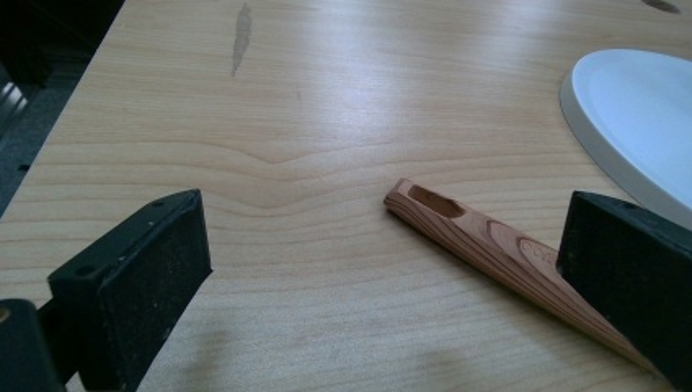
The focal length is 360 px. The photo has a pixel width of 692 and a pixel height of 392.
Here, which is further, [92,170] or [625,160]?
[625,160]

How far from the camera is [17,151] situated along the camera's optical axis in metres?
0.937

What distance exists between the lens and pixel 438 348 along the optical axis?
0.117 meters

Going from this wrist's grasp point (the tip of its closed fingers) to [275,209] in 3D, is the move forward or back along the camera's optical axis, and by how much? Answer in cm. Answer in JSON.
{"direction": "forward", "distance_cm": 3.2}

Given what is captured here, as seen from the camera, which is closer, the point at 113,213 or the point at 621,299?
the point at 621,299

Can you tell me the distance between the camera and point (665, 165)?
18.9 cm

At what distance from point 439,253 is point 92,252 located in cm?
11.6

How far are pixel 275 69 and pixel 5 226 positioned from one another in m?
0.143

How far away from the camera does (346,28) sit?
0.842 feet

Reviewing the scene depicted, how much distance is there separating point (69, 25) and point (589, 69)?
4.855ft

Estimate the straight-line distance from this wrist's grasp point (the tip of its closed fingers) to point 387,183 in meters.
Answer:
0.052

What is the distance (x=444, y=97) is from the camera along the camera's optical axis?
0.217 meters

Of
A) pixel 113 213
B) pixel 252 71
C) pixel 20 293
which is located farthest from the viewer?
pixel 252 71

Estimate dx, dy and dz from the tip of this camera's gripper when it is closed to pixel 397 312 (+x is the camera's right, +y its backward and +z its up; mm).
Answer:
(8, -11, -38)

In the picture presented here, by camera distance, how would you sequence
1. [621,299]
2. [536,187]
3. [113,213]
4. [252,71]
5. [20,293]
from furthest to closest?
[252,71] > [536,187] > [113,213] > [20,293] > [621,299]

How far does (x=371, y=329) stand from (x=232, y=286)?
0.049 metres

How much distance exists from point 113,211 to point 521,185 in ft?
0.590

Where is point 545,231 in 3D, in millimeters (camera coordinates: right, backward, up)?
(90, -158, -16)

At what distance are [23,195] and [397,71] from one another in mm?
199

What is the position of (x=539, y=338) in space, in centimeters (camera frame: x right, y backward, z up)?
(6.8, -12.4, -5.0)

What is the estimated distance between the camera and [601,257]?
0.233 ft

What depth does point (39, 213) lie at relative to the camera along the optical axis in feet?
0.413

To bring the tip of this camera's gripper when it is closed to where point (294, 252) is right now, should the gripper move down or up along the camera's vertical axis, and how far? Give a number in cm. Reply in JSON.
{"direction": "down", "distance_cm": 1.9}

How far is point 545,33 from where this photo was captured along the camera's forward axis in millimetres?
314

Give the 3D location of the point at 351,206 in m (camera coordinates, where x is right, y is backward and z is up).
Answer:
(0.002, -0.150, -0.004)

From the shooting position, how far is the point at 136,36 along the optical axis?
210 millimetres

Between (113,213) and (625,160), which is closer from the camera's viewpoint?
(113,213)
